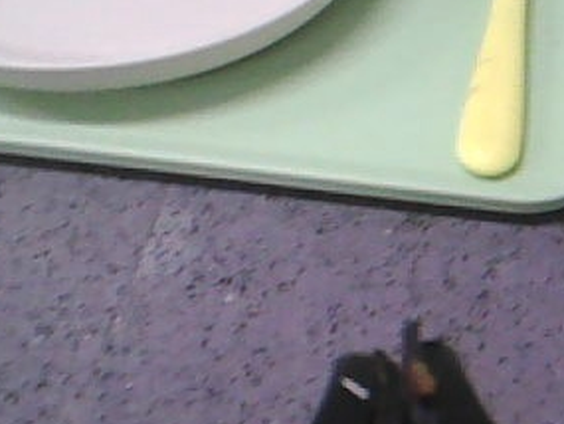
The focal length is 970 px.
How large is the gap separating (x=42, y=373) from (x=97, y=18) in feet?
0.495

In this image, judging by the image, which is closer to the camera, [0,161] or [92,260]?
[92,260]

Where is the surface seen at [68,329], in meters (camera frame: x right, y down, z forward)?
(-0.061, 0.034, 0.294)

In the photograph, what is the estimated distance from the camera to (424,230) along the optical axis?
31.0 centimetres

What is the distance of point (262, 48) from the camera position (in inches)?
14.37

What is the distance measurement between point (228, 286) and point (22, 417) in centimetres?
6.7

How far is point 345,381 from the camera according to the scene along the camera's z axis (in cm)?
10.6

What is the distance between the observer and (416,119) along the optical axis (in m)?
0.338

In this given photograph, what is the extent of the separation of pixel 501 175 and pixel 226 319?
4.01 inches

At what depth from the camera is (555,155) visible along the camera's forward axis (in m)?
0.322

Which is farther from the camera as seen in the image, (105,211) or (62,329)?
(105,211)

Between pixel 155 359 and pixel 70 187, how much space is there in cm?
7.4

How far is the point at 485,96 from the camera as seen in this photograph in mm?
332

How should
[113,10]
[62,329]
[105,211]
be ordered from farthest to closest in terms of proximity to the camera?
[113,10] > [105,211] > [62,329]

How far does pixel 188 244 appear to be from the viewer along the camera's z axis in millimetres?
312

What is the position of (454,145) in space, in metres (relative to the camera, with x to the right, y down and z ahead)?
(0.059, -0.023, 0.329)

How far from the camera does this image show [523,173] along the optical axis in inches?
12.49

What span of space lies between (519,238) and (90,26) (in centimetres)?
18.2

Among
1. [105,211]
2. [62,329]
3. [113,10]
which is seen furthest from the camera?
[113,10]

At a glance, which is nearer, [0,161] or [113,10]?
[0,161]

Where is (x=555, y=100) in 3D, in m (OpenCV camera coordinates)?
(0.098, -0.040, 0.340)

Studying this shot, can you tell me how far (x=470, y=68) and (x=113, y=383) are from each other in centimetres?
17.0

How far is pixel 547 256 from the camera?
300mm
